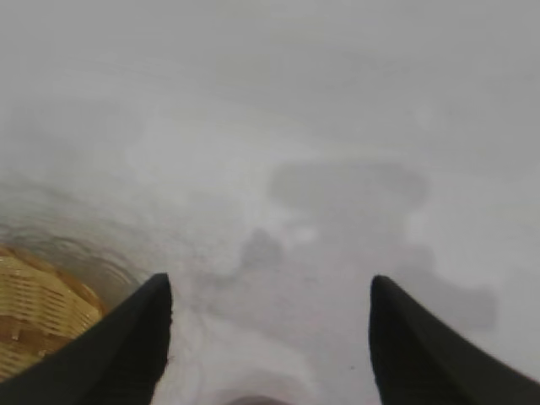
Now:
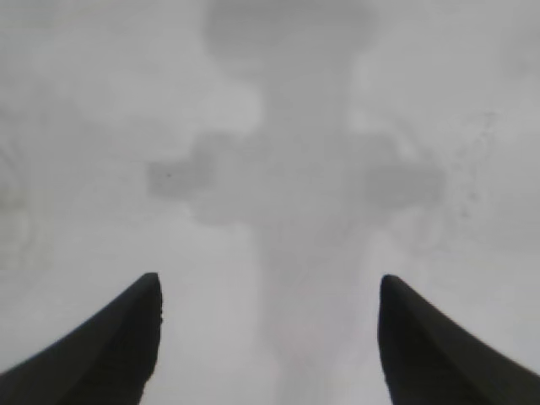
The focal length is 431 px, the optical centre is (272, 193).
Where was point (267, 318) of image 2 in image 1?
out of view
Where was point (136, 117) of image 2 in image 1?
[320, 300]
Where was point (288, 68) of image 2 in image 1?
[490, 284]
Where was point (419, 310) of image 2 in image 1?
on the gripper
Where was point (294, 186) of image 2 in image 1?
out of view
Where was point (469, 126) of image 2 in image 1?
out of view
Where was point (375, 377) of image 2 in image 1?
out of view
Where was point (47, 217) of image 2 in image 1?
[203, 382]
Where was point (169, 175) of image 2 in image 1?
[340, 367]
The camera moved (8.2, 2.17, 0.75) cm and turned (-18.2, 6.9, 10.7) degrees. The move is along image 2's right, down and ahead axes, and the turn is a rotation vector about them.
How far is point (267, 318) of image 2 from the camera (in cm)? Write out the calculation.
In image 1: out of view, so can't triangulate
Depth by eye ≈ 28.7 cm
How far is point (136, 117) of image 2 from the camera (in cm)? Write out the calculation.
In image 1: (320, 300)
Lens distortion: small
Without the rotation = (320, 300) rotated by (18.2, -6.9, -10.7) degrees = (273, 156)
Parallax in x = 273 - 136 = 137 px
Pixels from centre = 273 - 272 = 1 px
Depth = (focal length * move right - pixels from centre * move ahead) / parallax = (431 * 8.2 - 1 * 0.75) / 137 = (3534.2 - 0.75) / 137 = 3533.45 / 137 = 25.8 cm
